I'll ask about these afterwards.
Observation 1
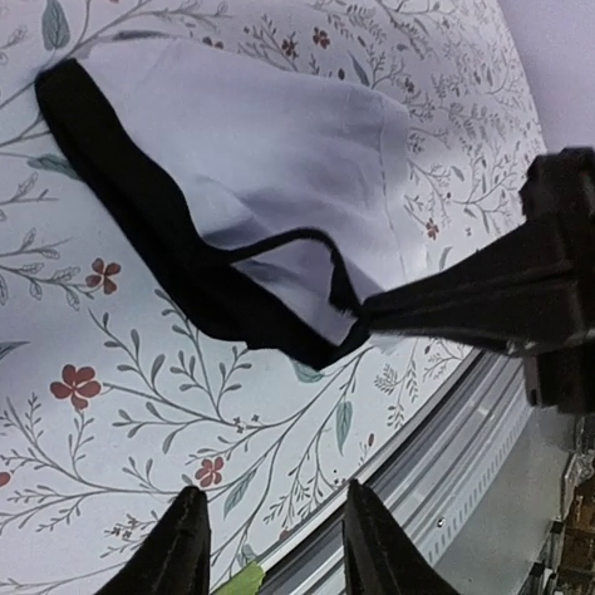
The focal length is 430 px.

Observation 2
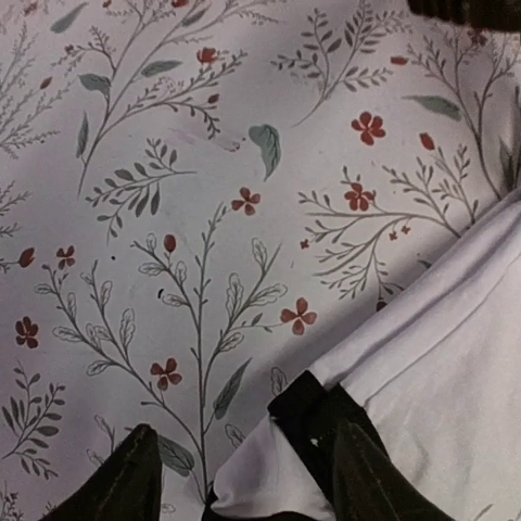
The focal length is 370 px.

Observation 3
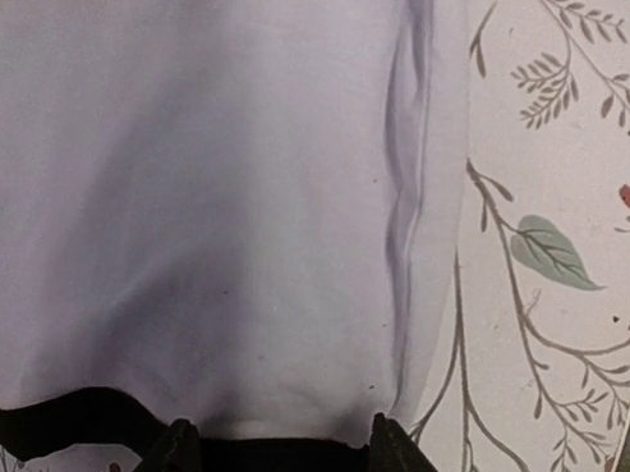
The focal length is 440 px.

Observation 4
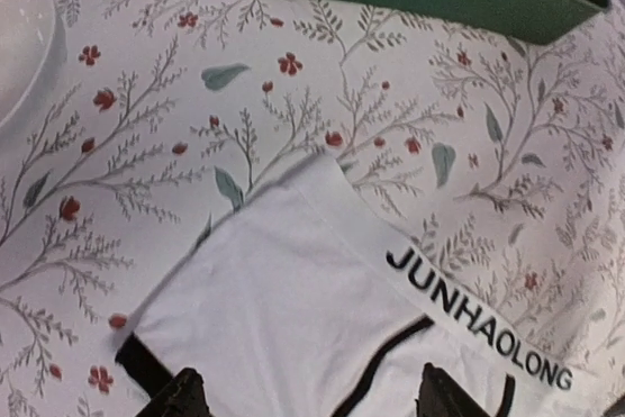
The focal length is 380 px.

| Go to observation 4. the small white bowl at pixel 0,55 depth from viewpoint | 185 mm |
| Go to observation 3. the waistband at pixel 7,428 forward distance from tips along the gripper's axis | 13 mm |
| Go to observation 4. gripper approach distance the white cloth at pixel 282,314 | 103 mm |
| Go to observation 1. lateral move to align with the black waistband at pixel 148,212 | 52 mm to the left |
